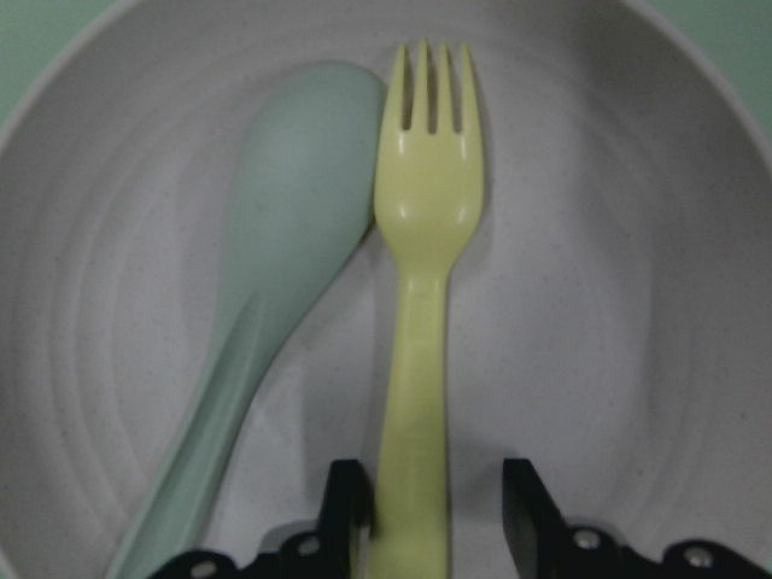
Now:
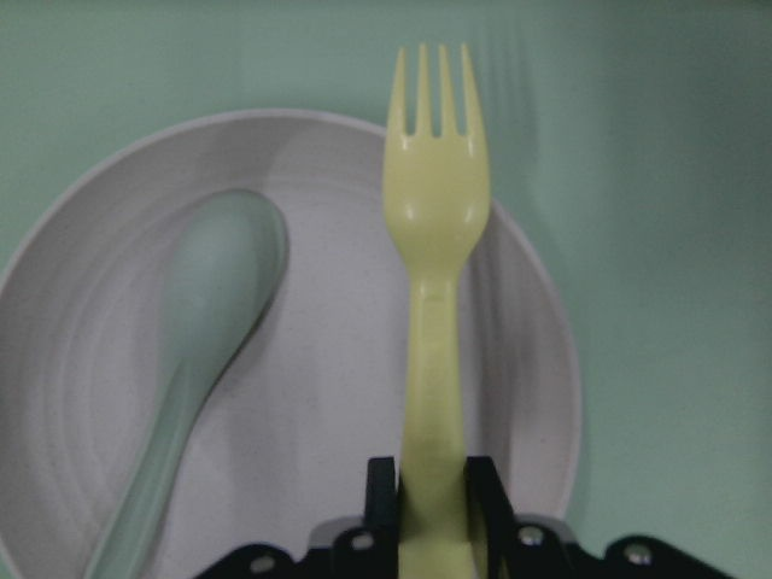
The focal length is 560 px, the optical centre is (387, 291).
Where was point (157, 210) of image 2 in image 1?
[215, 79]
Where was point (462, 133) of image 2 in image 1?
moved
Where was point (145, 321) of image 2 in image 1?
[192, 241]
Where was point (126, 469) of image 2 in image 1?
[163, 442]
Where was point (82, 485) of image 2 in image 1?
[104, 462]
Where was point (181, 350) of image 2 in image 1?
[250, 281]
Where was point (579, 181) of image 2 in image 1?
out of view
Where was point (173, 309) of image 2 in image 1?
[239, 222]
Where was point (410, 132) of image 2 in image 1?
moved
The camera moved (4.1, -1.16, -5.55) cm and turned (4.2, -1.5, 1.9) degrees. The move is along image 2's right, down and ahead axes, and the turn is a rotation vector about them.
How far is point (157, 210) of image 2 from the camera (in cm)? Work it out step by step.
Match in image 1: (215, 79)
Lens distortion: small
With the camera's turn undone = (215, 79) rotated by (-4.2, 1.5, -1.9) degrees = (229, 131)
Parallax in y = 131 - 210 = -79 px
Pixels from centre = 131 - 291 = -160 px
Depth = (focal length * move down - pixels from centre * move ahead) / parallax = (560 * (-1.16) - (-160) * (-5.55)) / (-79) = (-649.6 - 888) / (-79) = -1537.6 / (-79) = 19.5 cm
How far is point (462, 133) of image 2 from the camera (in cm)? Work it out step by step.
Match in image 1: it moved, so can't triangulate
Estimated depth ≈ 17.6 cm
